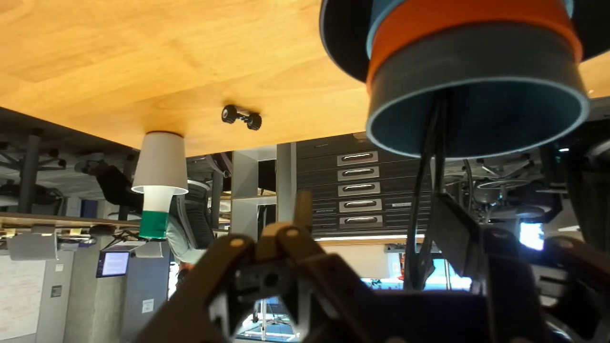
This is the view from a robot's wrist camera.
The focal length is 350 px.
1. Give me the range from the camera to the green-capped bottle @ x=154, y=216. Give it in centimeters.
49 cm.
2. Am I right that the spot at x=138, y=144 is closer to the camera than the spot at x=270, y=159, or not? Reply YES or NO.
YES.
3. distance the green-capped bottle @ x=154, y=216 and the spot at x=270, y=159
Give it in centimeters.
172 cm.
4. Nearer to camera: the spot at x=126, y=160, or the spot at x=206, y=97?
The spot at x=206, y=97.
